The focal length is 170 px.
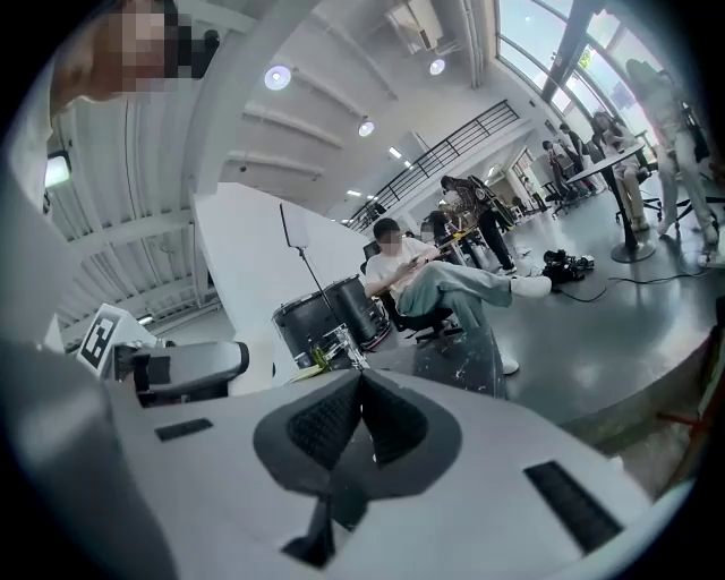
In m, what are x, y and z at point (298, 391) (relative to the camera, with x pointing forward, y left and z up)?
(0.075, 0.033, -0.052)

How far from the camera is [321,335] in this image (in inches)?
66.39

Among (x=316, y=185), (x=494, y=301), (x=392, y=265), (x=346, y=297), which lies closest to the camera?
(x=494, y=301)

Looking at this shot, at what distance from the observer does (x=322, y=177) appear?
242.39 inches

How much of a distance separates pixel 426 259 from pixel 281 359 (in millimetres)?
1367

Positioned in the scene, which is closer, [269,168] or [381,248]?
[381,248]

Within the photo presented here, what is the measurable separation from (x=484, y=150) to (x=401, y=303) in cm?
584.9

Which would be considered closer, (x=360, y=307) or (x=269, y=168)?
(x=360, y=307)

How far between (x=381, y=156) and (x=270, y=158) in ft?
13.641

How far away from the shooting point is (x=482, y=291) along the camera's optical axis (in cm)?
76.1

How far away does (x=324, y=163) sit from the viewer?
5.660 m

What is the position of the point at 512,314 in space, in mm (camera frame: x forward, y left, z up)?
(1123, -1215, -216)

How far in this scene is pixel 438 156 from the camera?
4.429m

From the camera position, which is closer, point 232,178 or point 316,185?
point 232,178

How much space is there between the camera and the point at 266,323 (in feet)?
4.247

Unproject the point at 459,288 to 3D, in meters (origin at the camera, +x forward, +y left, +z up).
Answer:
(0.801, -0.487, -0.002)

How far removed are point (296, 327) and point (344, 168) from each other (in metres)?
6.886

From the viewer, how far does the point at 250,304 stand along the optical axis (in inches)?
49.30

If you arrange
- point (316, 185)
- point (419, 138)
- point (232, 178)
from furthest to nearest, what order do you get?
point (316, 185)
point (419, 138)
point (232, 178)

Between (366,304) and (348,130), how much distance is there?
6163 millimetres

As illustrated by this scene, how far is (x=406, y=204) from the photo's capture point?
5.447 m

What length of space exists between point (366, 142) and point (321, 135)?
174.6 centimetres

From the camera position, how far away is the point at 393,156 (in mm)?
5877
